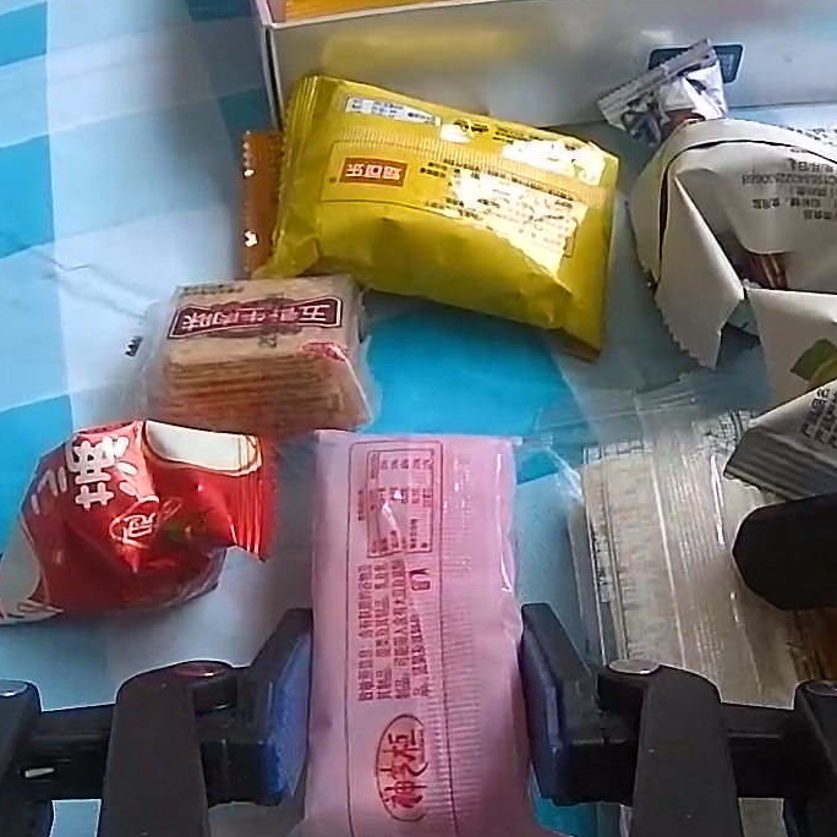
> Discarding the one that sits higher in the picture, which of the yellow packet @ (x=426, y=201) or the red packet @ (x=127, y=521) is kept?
the red packet
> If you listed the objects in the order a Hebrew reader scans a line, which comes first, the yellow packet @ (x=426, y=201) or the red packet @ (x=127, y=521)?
the yellow packet
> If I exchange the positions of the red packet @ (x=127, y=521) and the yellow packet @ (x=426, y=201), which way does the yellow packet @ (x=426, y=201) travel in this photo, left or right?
left
